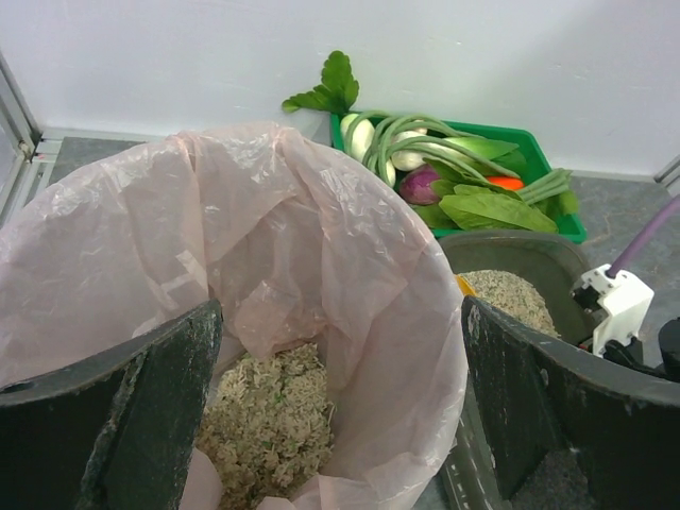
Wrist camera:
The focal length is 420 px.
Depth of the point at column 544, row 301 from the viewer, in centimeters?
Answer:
Around 59.4 cm
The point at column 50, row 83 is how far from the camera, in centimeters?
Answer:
Around 56.3 cm
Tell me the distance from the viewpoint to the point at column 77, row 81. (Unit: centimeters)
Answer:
Around 56.5 cm
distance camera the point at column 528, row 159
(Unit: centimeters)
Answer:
Around 72.0 cm
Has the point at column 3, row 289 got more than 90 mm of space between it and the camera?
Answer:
Yes
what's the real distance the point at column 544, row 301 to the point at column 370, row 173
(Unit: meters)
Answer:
Around 0.432 m
